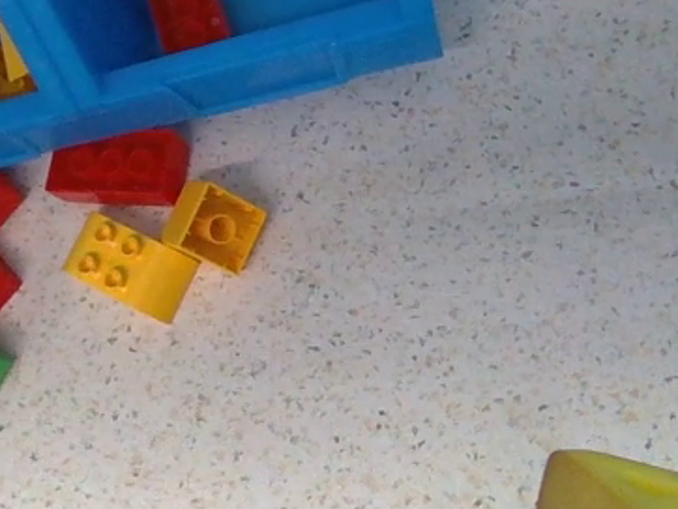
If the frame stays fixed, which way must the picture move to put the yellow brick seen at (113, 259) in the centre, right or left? right
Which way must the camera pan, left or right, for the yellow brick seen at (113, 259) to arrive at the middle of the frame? left
